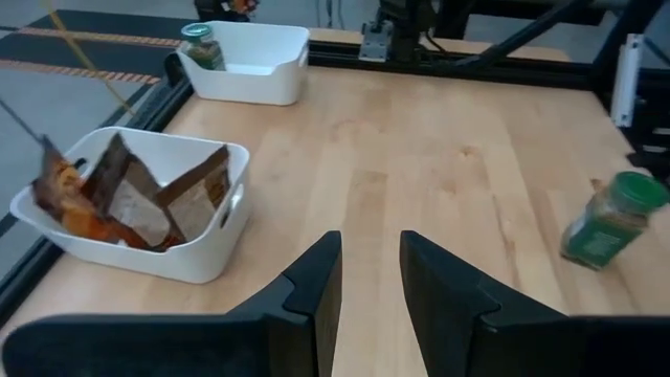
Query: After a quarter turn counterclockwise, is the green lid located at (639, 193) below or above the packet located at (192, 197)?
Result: Above.
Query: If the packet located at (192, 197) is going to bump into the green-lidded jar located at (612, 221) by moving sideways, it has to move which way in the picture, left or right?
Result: Right.
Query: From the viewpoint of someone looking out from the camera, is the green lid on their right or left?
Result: Right.
